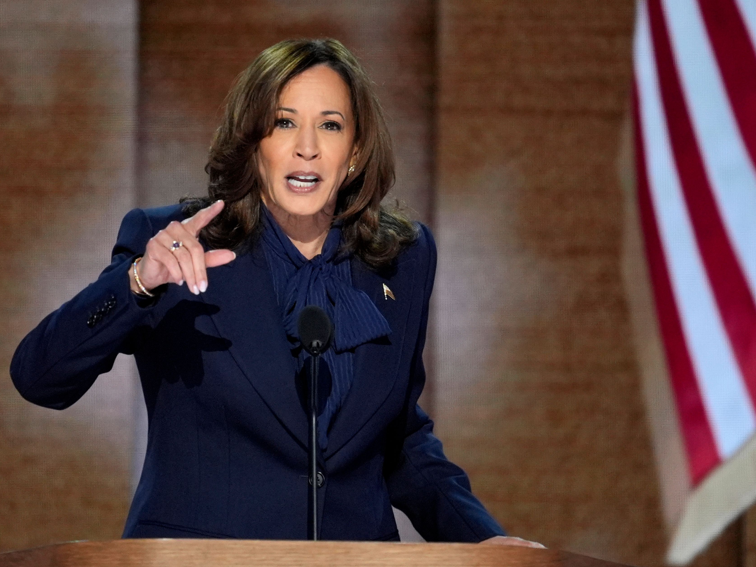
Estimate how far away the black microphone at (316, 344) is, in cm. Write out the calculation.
Edges: (315, 305), (315, 540)
Physical span parallel to the image plane: about 25.0 cm
Span in the image = 540 - 305 = 235 px
Focal length: about 11410 px
Depth = focal length * physical span / span in the image = 11410 * 25.0 / 235 = 1213.8 cm
